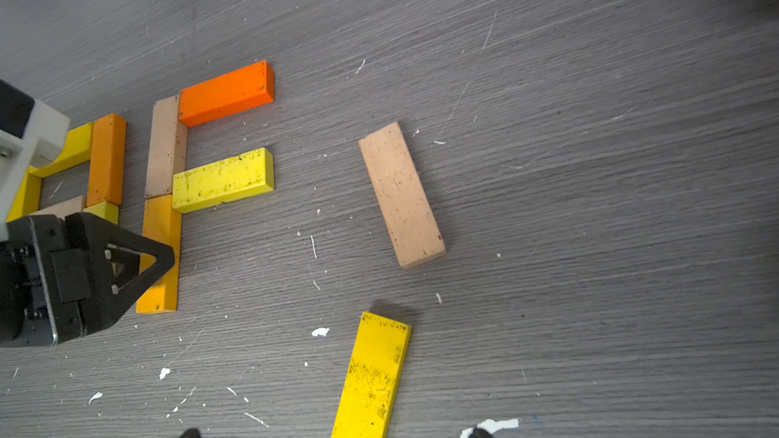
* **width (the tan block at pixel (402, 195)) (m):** 0.03
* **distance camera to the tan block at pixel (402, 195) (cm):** 22
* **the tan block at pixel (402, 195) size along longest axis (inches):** 4
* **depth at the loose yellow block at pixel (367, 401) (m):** 0.21
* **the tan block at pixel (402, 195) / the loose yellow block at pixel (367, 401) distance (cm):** 12
